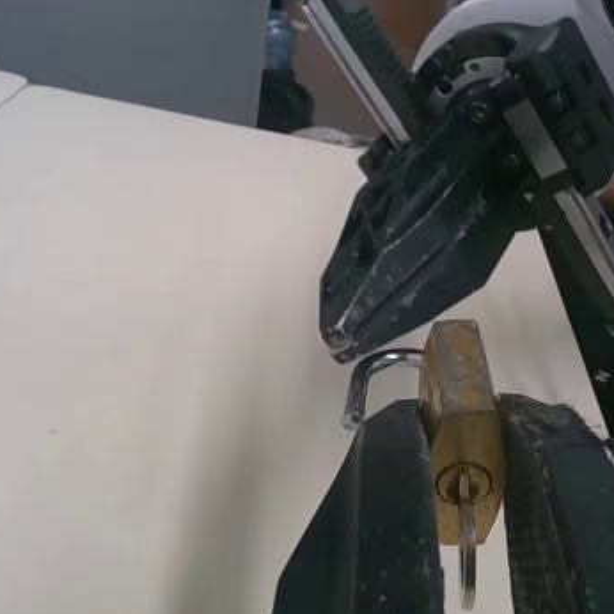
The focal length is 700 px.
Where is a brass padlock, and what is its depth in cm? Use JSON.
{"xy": [462, 414], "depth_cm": 9.5}
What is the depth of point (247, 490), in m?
0.268
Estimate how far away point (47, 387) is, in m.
0.287
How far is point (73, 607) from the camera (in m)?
0.218
